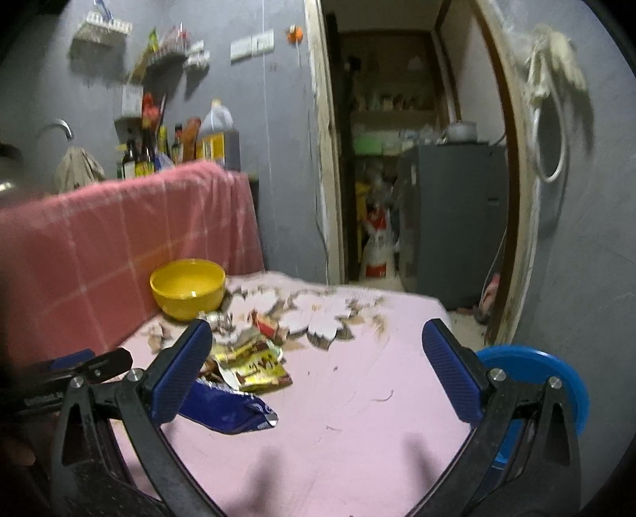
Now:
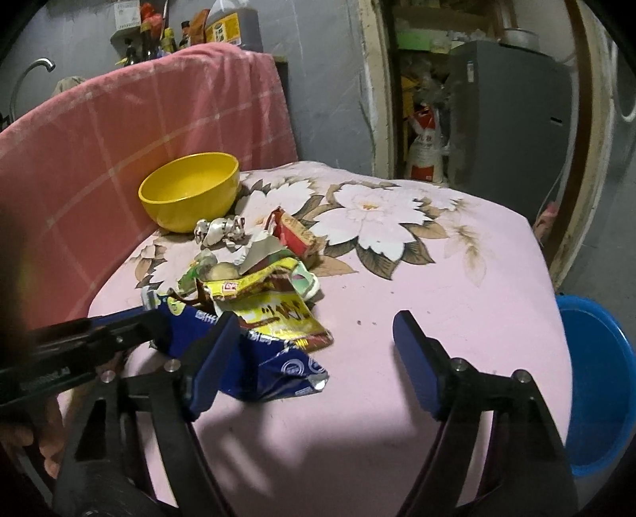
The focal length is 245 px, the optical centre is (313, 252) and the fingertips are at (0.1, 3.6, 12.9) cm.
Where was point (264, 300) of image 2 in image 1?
[250, 359]
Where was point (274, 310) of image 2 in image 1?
[257, 365]
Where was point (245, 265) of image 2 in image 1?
[237, 343]
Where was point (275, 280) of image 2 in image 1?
[257, 346]
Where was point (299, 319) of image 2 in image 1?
[272, 367]
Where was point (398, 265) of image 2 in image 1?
[332, 342]
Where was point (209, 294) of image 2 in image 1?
[217, 361]
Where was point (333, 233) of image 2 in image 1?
[292, 325]
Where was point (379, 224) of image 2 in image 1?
[321, 318]
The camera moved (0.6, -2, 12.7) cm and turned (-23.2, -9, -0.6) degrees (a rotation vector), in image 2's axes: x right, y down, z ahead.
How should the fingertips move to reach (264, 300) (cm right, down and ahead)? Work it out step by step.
In image 1: (250, 359)
Lens distortion: too large to triangulate
Depth ≈ 14.5 cm
Right of the camera = (x − centre x) × depth ÷ focal length = (264 − 313) × 14.5 ÷ 245 = -2.9 cm
Down from the camera = (y − centre y) × depth ÷ focal length = (300 − 252) × 14.5 ÷ 245 = 2.8 cm
Offset = (right, down, depth) − fingertips = (-2.9, 2.8, 14.5) − (0.1, 3.6, 12.9) = (-3.0, -0.8, 1.6) cm
Would closing now pinch that exact spot? no
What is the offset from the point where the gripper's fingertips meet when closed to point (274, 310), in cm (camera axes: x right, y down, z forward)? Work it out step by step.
In image 1: (257, 365)
Lens distortion: too large to triangulate
Depth ≈ 14.5 cm
Right of the camera = (x − centre x) × depth ÷ focal length = (274 − 313) × 14.5 ÷ 245 = -2.3 cm
Down from the camera = (y − centre y) × depth ÷ focal length = (310 − 252) × 14.5 ÷ 245 = 3.4 cm
Offset = (right, down, depth) − fingertips = (-2.3, 3.4, 14.5) − (0.1, 3.6, 12.9) = (-2.4, -0.2, 1.6) cm
Would closing now pinch that exact spot? no
